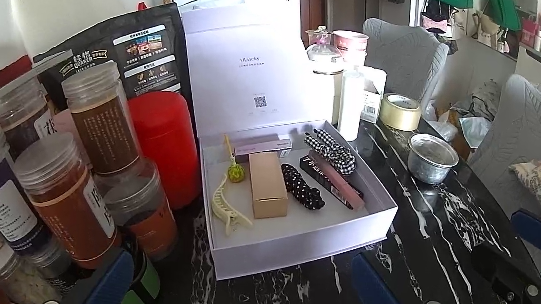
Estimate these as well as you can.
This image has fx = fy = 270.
Is it the cream hair clip or the lilac carton @ (263, 146) that's closer to the camera?

The cream hair clip, by the look of it.

Please report the distance between the lens and the white gift box. Round it.

28 centimetres or so.

I'd like the distance from the camera to the black dotted scrunchie. Round it.

Looks like 36 centimetres.

The spice jars and the pink-and-black long carton @ (332, 180): which of them is farther from the lens?

The pink-and-black long carton, I'd say.

the tan carton @ (268, 186), width
Round it.

Roughly 4 centimetres.

Tell me how far into the scene the checked bow sits, measured from the camera. Round it.

Close to 38 centimetres.

In terms of depth, which comes first from the camera: the tan carton @ (268, 186) or the small green-topped pin?

That would be the tan carton.

